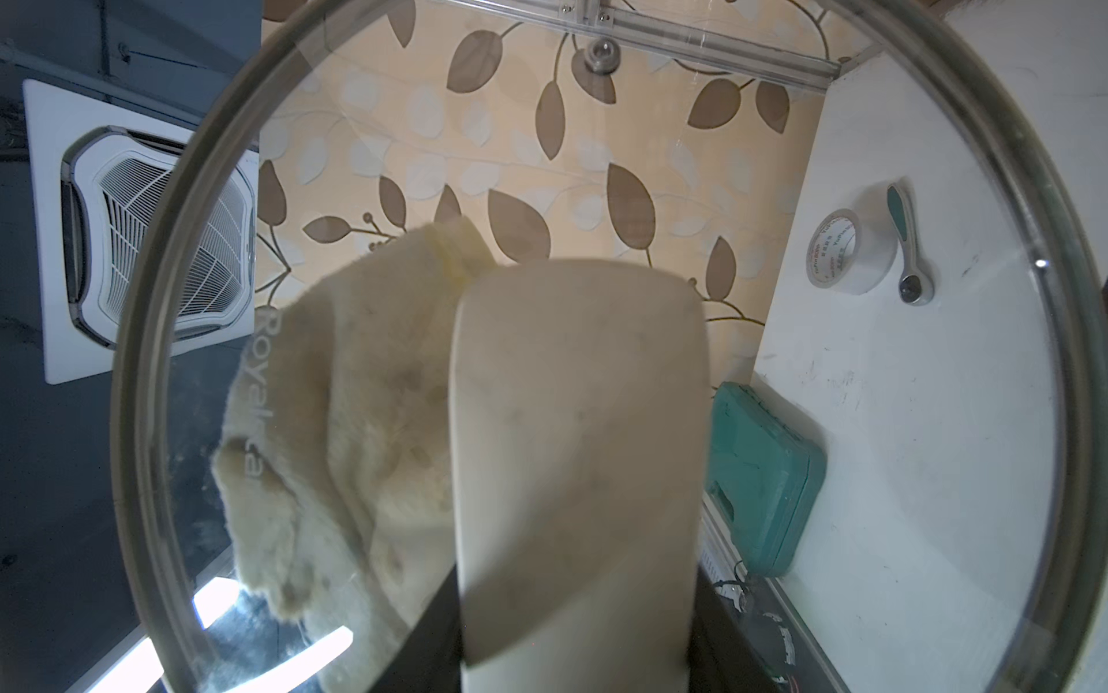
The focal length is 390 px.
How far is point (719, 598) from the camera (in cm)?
7.9
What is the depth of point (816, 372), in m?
0.54
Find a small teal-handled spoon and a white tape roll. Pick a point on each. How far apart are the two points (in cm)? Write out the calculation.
Small teal-handled spoon: pixel (917, 290), depth: about 40.6 cm
White tape roll: pixel (852, 268), depth: about 45.4 cm
Difference in the image plane: about 4.5 cm
Depth difference = 45.4 - 40.6 = 4.8 cm
Total distance = sqrt(difference in the image plane^2 + depth difference^2) = sqrt(4.5^2 + 4.8^2) = 6.6 cm
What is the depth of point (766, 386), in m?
0.65
